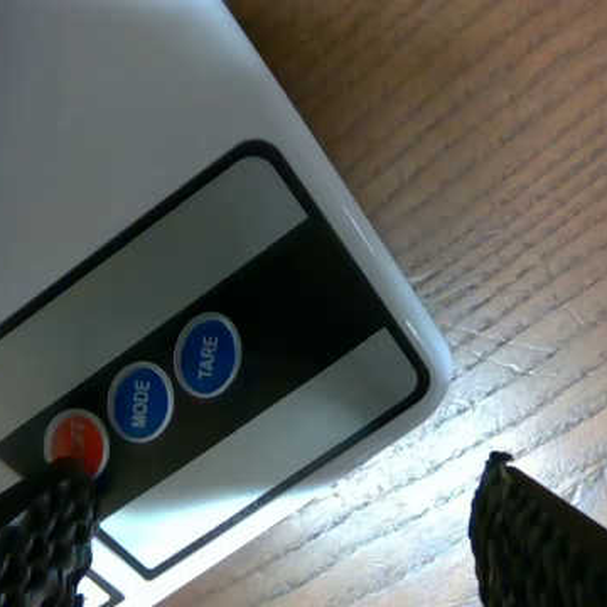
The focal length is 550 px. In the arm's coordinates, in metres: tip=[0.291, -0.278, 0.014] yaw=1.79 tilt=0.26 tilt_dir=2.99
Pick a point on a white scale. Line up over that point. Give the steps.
White scale: pixel (71, 267)
Where the gripper would land: (282, 479)
Gap right in the image ≈ -0.033 m
Gap up in the image ≈ 0.041 m
Image right, in the arm's axes = (cos(yaw), sin(yaw)) = (cos(1.79), sin(1.79)) = (-0.217, 0.976)
Image up, in the arm's axes = (-sin(yaw), cos(yaw)) = (-0.976, -0.217)
Move = gap right * image right + gap up * image up = -0.033 * (-0.217, 0.976) + 0.041 * (-0.976, -0.217) = (-0.033, -0.041) m
Target = tip + move = (0.291, -0.278) + (-0.033, -0.041) = (0.258, -0.319) m
Distance to move = sqrt((-0.033)^2 + (-0.041)^2) = 0.053 m
Lined up to begin with (within 0.02 m)? 0.053 >= 0.02, so no
